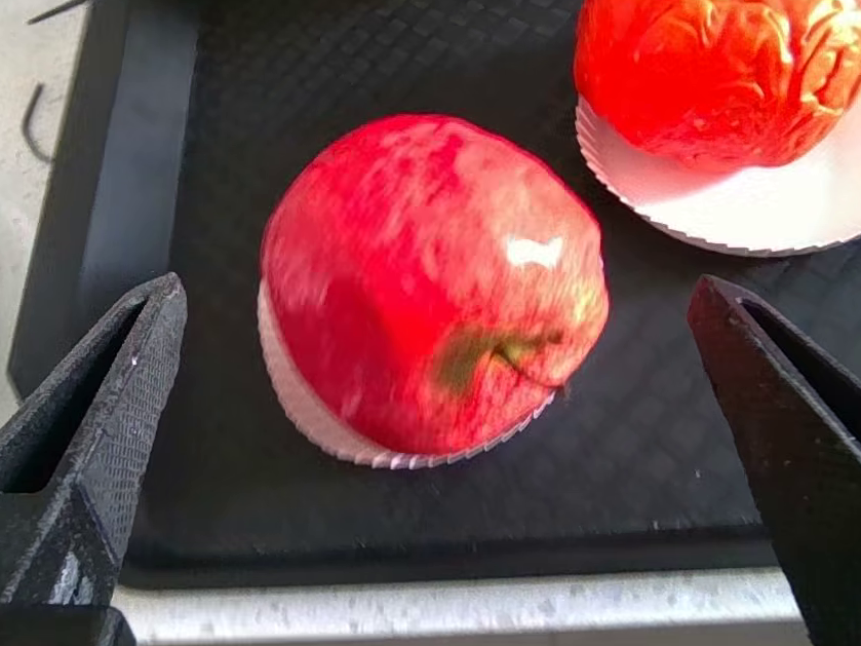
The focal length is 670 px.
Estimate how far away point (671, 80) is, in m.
0.167
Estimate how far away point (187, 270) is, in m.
0.254
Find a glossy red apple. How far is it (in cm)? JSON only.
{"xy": [404, 253], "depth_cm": 13.4}
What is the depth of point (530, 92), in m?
0.236
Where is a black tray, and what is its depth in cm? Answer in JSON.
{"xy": [363, 519], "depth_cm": 19.7}
